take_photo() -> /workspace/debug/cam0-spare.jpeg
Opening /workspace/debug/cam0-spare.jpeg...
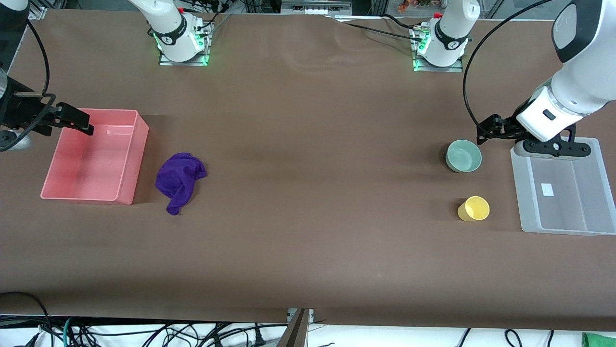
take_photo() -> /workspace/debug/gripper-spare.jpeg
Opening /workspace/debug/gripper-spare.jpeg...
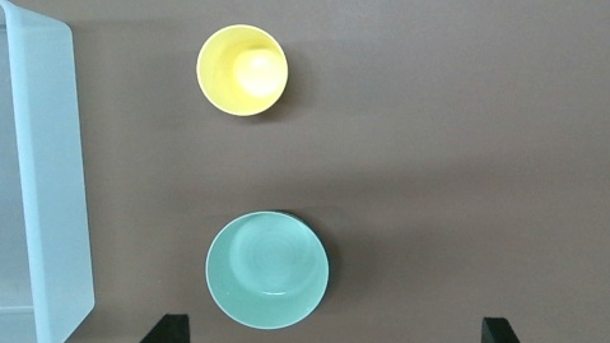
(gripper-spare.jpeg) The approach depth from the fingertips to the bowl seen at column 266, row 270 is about 13.6 inches.
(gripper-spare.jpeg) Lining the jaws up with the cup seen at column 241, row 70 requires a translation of 4.6 inches left and 3.9 inches up.
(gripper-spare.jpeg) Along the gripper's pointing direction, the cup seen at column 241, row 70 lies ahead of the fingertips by 13.1 inches.
